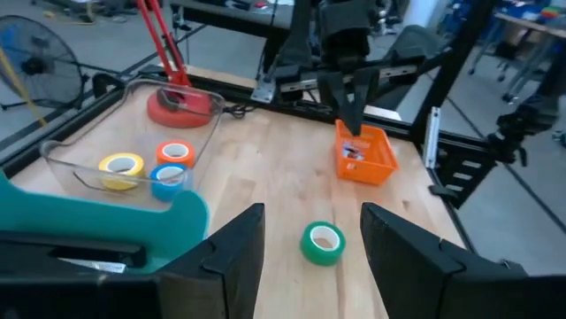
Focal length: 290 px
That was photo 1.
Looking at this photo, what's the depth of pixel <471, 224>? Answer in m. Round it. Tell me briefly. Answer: Measured from the camera, pixel <471, 224> is 1.86 m away.
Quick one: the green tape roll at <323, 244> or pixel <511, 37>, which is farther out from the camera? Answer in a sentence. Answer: Given pixel <511, 37> and the green tape roll at <323, 244>, the farther one from the lens is pixel <511, 37>.
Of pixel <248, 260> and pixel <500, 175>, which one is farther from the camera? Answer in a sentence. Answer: Between pixel <500, 175> and pixel <248, 260>, the greater distance from the camera belongs to pixel <500, 175>.
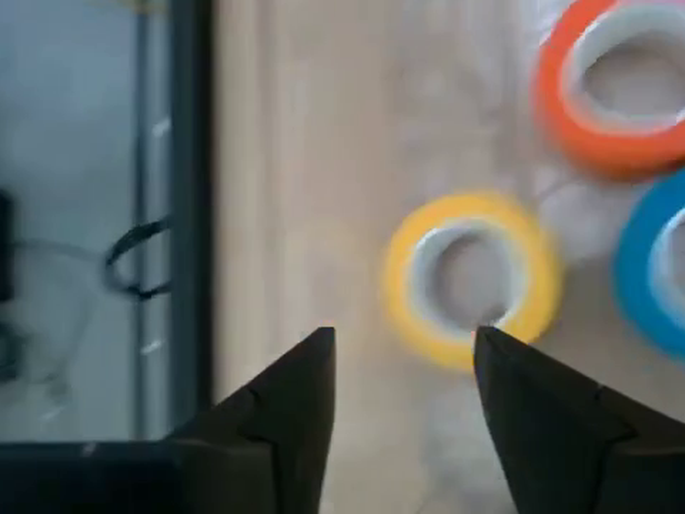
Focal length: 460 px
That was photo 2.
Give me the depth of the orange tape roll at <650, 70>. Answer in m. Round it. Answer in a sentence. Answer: The orange tape roll at <650, 70> lies at roughly 0.15 m from the camera.
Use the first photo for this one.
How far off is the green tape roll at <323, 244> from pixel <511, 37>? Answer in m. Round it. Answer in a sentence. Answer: Going straight from pixel <511, 37> to the green tape roll at <323, 244> covers 5.85 m.
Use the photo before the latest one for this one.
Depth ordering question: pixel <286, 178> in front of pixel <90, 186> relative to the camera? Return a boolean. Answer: False
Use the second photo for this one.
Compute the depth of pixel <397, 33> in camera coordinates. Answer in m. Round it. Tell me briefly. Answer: Pixel <397, 33> sits 0.20 m from the camera.
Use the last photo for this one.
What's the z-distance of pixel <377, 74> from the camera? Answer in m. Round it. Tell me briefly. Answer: Pixel <377, 74> lies at roughly 0.20 m from the camera.
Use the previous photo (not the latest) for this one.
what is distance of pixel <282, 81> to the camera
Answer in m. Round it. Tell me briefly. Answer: The camera sees pixel <282, 81> at a depth of 0.37 m.
